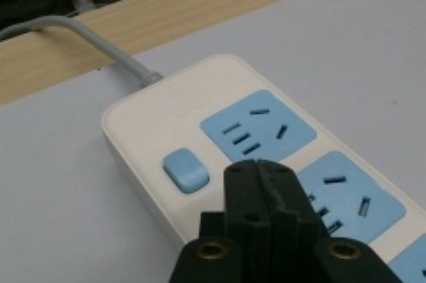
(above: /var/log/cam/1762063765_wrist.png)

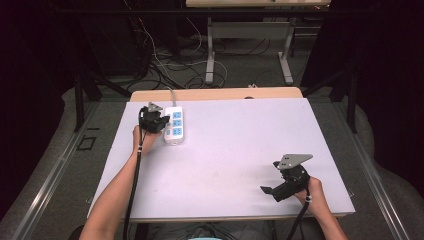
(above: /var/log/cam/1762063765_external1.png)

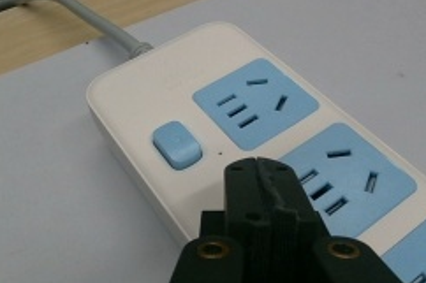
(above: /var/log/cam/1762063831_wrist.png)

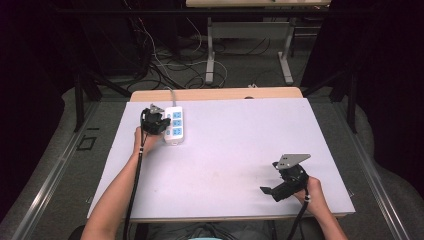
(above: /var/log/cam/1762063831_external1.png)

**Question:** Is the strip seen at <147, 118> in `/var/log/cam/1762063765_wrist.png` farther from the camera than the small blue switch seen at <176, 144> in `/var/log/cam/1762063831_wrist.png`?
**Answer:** Yes

